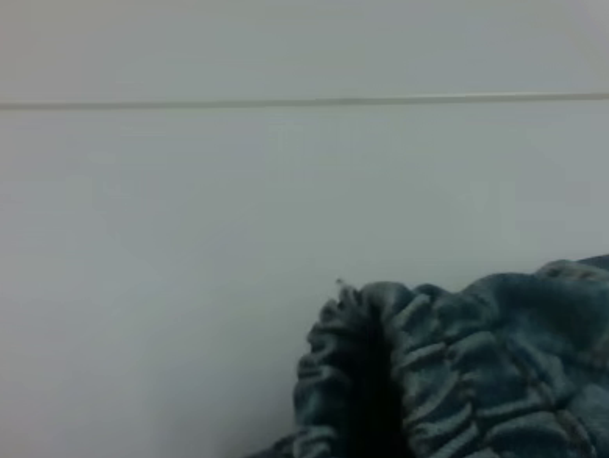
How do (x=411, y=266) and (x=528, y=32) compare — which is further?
(x=528, y=32)

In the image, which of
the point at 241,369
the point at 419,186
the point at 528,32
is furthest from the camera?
the point at 528,32

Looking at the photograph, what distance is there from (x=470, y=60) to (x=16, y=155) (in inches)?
8.18

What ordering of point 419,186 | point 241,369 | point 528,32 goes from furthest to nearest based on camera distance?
1. point 528,32
2. point 419,186
3. point 241,369

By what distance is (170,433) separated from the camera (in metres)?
0.247

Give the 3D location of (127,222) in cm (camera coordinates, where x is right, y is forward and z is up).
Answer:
(-5.6, 29.8, 0.2)

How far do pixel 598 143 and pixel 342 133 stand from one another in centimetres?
11.2

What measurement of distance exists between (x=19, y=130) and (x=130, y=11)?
0.091 meters

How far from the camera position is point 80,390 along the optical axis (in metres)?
0.249

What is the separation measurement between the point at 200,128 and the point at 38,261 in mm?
89

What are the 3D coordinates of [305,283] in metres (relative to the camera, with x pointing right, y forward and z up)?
(0.000, 0.299, -0.017)

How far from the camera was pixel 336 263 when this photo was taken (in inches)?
12.16

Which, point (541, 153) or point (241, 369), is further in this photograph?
point (541, 153)

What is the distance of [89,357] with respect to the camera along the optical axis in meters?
0.257

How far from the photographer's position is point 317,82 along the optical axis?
38.2 centimetres

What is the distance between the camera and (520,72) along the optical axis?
1.390ft

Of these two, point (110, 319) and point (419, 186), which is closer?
point (110, 319)

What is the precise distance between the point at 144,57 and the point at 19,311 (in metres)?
0.138

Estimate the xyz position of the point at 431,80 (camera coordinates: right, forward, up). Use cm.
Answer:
(5.3, 40.2, 6.2)

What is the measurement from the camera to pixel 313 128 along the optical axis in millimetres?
358

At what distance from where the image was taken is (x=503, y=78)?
417 millimetres

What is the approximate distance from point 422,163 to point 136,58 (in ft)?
0.379

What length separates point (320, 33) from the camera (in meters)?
0.409
